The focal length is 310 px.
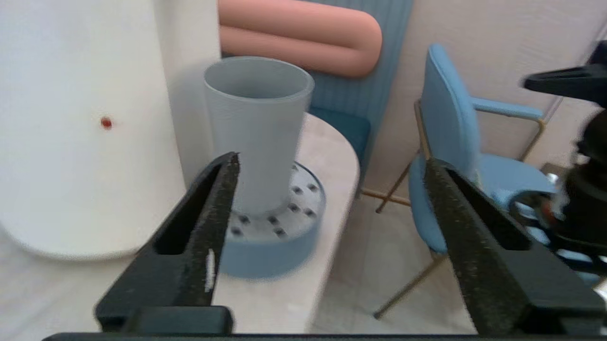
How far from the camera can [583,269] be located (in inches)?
14.96

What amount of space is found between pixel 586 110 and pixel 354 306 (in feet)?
3.434

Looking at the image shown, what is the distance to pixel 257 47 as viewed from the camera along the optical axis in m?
1.149

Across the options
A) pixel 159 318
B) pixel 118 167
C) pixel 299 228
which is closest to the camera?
pixel 159 318

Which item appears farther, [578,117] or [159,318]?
[578,117]

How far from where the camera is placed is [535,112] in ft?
3.424

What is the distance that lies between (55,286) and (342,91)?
1.102 metres

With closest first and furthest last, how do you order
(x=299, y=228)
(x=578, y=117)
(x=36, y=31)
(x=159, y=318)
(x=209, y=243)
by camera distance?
(x=159, y=318) → (x=209, y=243) → (x=36, y=31) → (x=299, y=228) → (x=578, y=117)

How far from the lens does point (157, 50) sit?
19.6 cm

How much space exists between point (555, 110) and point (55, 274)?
139.0cm

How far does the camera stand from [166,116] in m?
0.221

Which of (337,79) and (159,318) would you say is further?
(337,79)

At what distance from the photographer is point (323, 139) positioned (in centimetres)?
50.0

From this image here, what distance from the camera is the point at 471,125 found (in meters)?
0.609

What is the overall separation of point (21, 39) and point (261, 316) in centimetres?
23.8

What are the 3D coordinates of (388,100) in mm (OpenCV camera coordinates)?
(326, -295, 1204)

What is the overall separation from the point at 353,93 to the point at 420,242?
689 mm

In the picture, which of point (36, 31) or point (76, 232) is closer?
point (36, 31)

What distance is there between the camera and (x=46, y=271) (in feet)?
0.873

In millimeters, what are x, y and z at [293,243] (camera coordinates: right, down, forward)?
(-9, 58, 265)

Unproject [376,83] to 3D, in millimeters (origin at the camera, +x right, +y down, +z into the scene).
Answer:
(272, -349, 1161)

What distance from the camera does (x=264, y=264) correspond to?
26.8cm

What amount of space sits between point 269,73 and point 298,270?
7.15 inches
